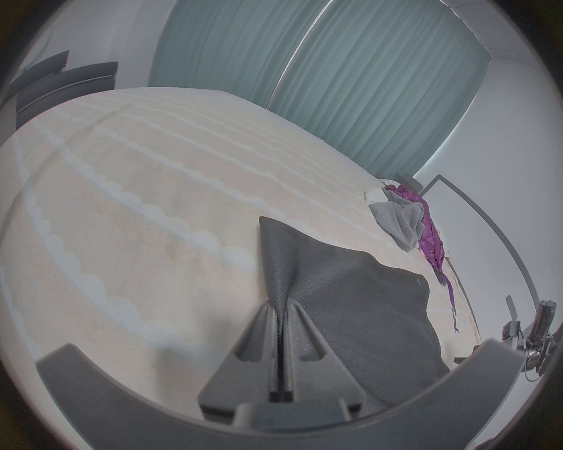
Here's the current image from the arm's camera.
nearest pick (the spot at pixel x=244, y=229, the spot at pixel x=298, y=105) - The spot at pixel x=244, y=229.
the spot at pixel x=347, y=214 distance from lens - 287 millimetres.
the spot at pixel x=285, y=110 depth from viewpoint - 1209 millimetres.
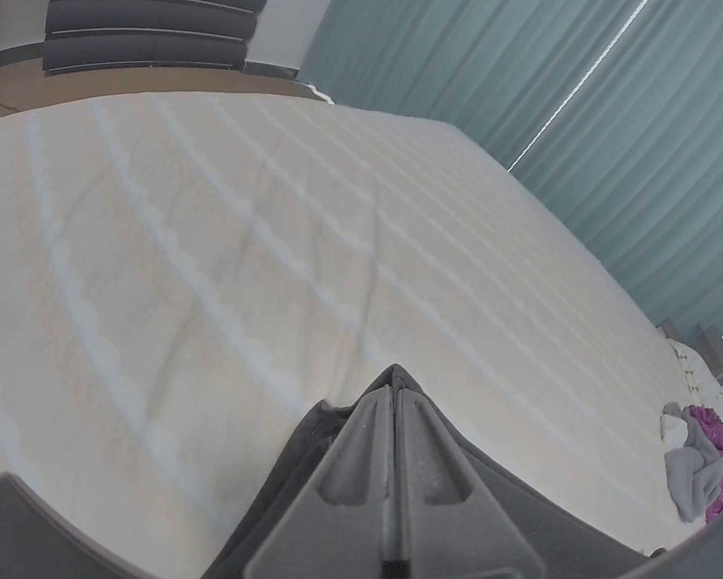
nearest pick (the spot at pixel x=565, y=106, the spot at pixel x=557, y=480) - The spot at pixel x=557, y=480.
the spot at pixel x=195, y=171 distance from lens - 243 millimetres.
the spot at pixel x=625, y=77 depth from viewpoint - 705 millimetres.
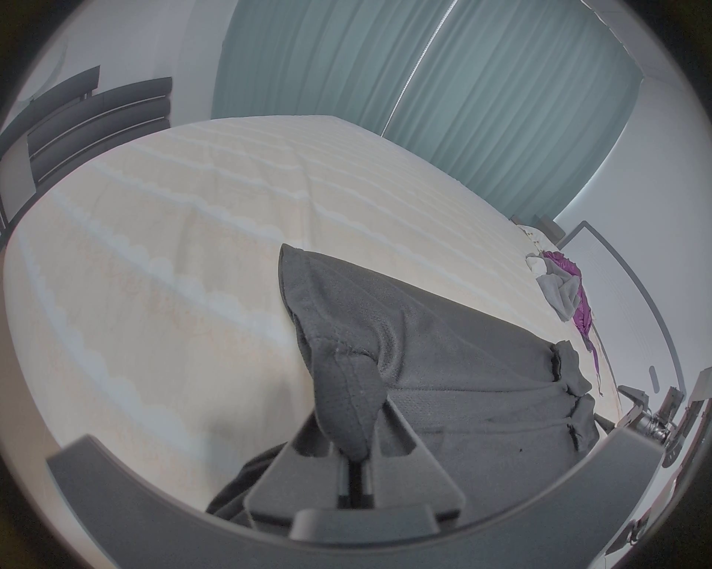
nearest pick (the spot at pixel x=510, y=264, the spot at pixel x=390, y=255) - The spot at pixel x=390, y=255.
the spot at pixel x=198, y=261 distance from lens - 115 millimetres.
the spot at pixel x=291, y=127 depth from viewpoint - 440 millimetres.
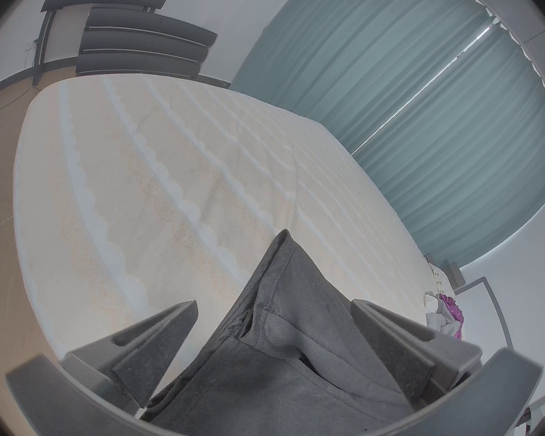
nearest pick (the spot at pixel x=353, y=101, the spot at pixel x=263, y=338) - The spot at pixel x=263, y=338.
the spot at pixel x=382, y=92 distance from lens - 1059 millimetres.
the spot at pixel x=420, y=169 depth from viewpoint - 1128 millimetres.
